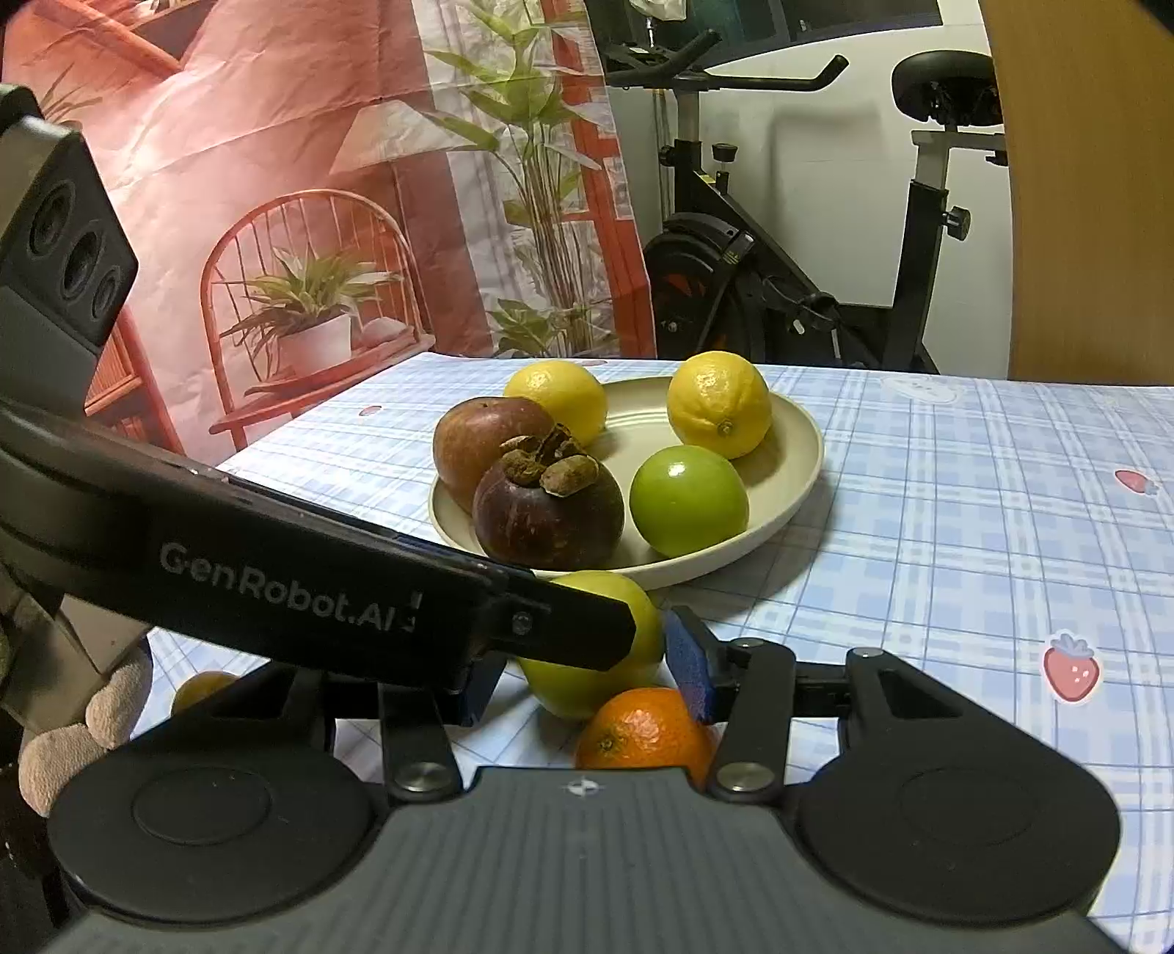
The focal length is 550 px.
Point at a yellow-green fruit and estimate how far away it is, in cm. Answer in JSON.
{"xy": [572, 693], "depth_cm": 12.7}
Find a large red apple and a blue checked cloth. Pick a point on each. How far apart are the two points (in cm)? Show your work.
Large red apple: pixel (470, 435), depth ≈ 24.0 cm
Blue checked cloth: pixel (988, 518), depth ≈ 19.4 cm
Difference across the image ≈ 23.3 cm
Depth difference = 24.0 - 19.4 = 4.6 cm
Straight-line distance = √(difference across the image² + depth difference²) = √(23.3² + 4.6²) = 23.7 cm
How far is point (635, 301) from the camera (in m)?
1.164
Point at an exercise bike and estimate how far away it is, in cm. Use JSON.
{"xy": [727, 289], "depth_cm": 107.6}
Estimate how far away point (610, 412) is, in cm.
34.2
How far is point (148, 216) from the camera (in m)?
0.624
